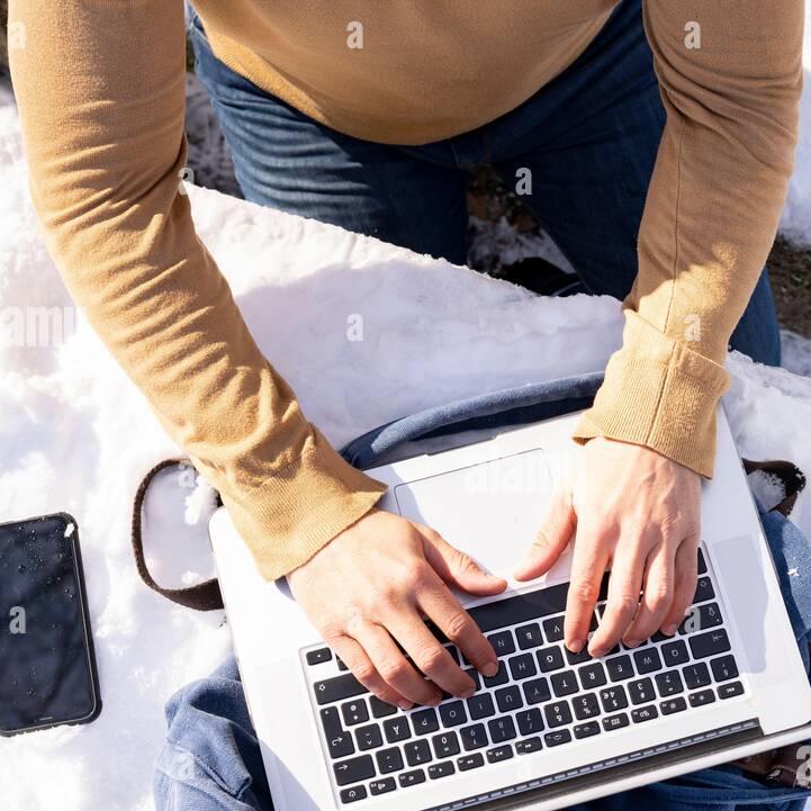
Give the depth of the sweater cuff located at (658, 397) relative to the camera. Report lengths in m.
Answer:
0.917 m.
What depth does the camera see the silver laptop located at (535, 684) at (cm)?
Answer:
90.9 cm.
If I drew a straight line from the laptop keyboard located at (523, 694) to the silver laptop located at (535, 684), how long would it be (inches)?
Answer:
0.4 in.
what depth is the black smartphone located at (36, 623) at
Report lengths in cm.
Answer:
99.6 cm.
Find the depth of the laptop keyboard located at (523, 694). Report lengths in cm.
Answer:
90.7 cm.
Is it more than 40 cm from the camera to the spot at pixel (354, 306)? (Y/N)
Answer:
Y.
